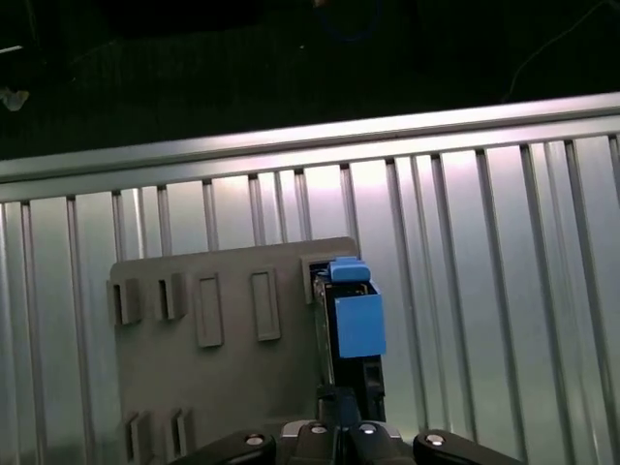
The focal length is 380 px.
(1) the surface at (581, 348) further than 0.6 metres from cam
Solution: no
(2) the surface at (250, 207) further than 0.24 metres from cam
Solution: yes
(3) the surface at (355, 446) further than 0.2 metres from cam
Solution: no
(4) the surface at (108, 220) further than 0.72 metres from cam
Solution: no
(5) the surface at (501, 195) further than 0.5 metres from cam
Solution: no
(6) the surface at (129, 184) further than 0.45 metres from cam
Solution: no
